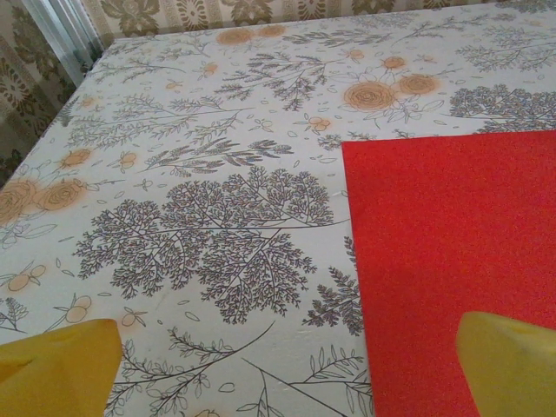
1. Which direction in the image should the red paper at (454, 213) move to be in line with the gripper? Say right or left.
left
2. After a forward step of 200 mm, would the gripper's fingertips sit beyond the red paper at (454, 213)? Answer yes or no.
yes
